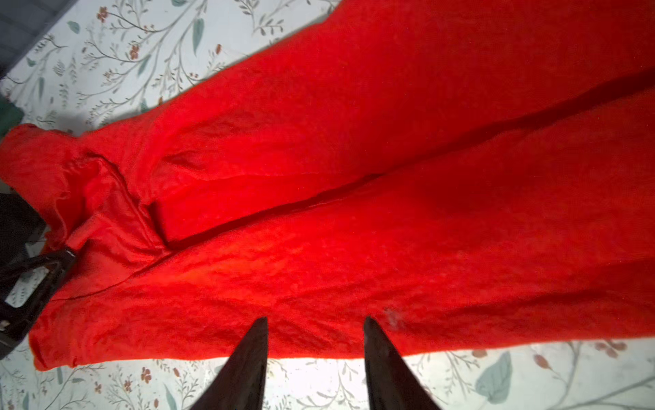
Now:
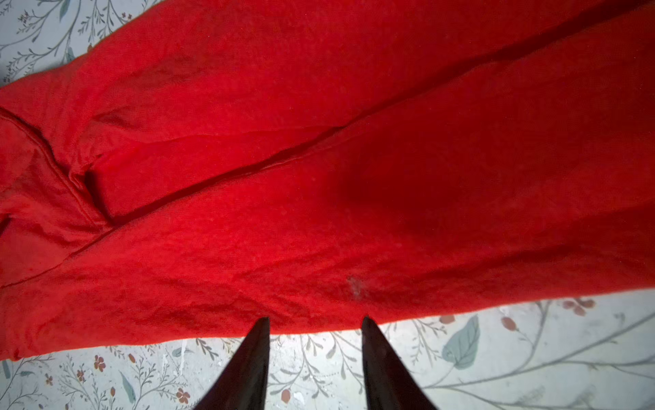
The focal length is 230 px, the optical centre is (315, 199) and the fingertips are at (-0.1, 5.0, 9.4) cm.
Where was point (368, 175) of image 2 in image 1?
[404, 216]
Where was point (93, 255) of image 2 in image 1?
[152, 275]
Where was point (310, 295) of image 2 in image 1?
[349, 322]
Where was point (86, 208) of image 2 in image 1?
[149, 233]
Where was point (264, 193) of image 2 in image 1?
[308, 228]
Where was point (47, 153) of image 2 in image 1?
[123, 187]
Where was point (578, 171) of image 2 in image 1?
[601, 223]
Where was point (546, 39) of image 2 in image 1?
[562, 109]
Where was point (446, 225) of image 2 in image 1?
[477, 265]
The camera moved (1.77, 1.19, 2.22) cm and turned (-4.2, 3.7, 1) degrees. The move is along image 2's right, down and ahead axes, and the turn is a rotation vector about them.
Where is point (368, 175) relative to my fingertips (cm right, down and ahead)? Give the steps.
Match in image 1: (404, 216)
Lens distortion: small, but non-square pixels can throw off triangulation
Estimated depth ≈ 13.5 cm
Right of the camera = (x - centre x) × depth / focal length = (368 - 315) × 13.5 / 230 = 3.1 cm
Down from the camera = (y - centre y) × depth / focal length = (175 - 199) × 13.5 / 230 = -1.4 cm
From the fingertips = (right, down, depth) - fingertips = (3.1, -1.4, 13.5) - (-0.1, 5.0, 9.4) = (3.2, -6.4, 4.1) cm
Between the fingers? no
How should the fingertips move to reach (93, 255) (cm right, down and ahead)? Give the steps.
Match in image 1: (152, 275)
Lens distortion: small
Corrected for the turn = (152, 275) rotated by (4.2, -3.7, -1) degrees = (134, 263)
Shift in x = 134 - 93 = 41 px
Pixels from centre = 134 - 315 = -181 px
Depth = (focal length × move right - pixels from centre × move ahead) / shift = (230 × 1.77 - (-181) × 2.22) / 41 = (407.1 - (-401.82)) / 41 = 808.92 / 41 = 19.7 cm
Right of the camera ≈ -19.0 cm
Down from the camera ≈ 4.5 cm
From the fingertips = (right, down, depth) - fingertips = (-19.0, 4.5, 19.7) - (-0.1, 5.0, 9.4) = (-18.9, -0.5, 10.3) cm
Between the fingers? no
